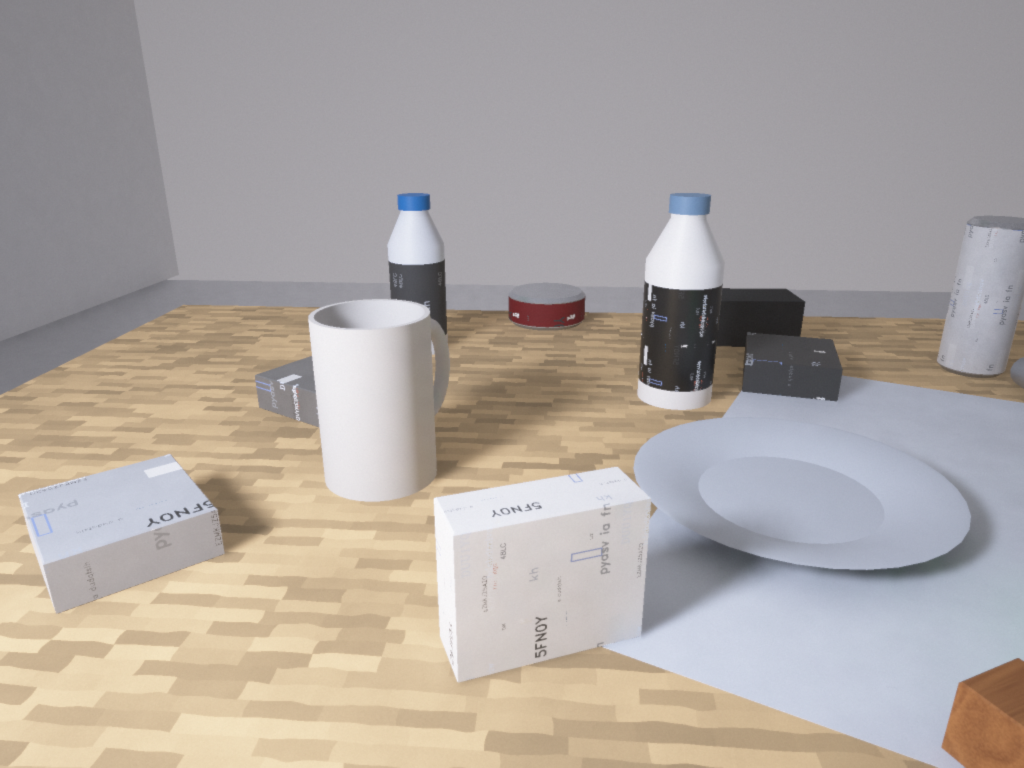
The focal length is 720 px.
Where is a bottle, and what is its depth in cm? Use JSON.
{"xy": [418, 258], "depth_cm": 66.2}
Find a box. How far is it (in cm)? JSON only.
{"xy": [119, 530], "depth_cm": 35.2}
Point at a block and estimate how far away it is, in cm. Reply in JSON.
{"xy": [758, 314], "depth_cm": 70.7}
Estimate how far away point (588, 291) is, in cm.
485.9
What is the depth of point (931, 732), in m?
0.271
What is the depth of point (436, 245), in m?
0.668
